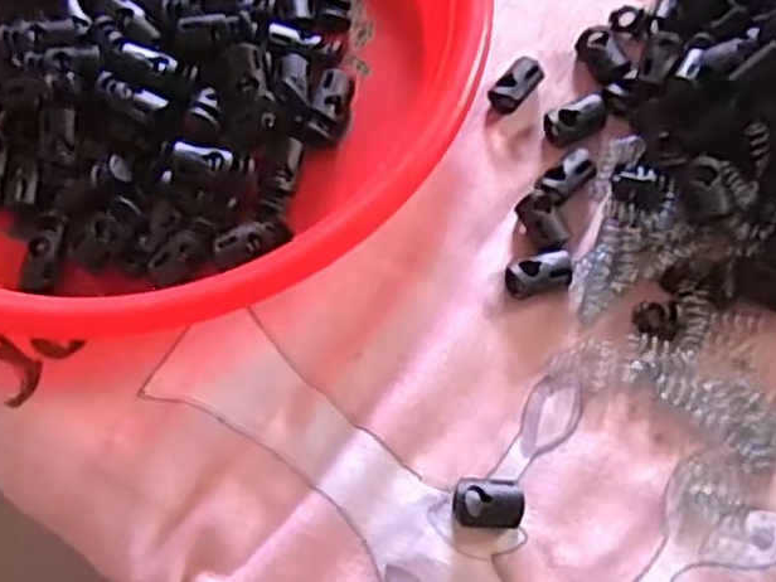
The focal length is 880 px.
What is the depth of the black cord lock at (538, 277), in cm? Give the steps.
Endpoints: (504, 284), (572, 264)
True span ≈ 2.3 cm
Apparent span = √((572 - 504)² + (284 - 264)²) = 71 px
Distance from the camera = focal length · true span / apparent span = 880 · 2.3 / 71 = 28.5 cm
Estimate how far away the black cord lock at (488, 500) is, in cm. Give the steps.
Endpoints: (451, 503), (525, 503)
True span ≈ 2.2 cm
Apparent span = 525 - 451 = 74 px
Distance from the camera = focal length · true span / apparent span = 880 · 2.2 / 74 = 26.2 cm
